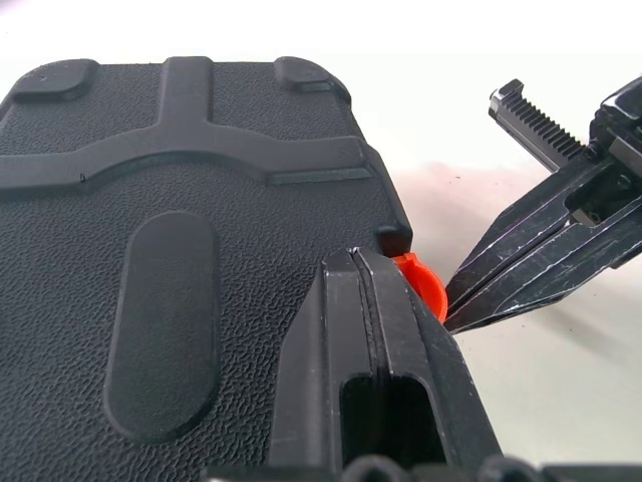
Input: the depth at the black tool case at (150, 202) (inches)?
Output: The depth is 4.5 in.
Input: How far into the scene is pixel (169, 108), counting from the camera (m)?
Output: Roughly 0.141 m from the viewpoint.
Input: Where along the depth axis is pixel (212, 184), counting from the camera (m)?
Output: The camera is 0.123 m from pixel (212, 184).
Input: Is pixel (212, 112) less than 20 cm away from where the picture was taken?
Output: yes
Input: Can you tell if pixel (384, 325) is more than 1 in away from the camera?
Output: yes
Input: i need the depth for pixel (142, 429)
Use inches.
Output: It's 3.1 in away.
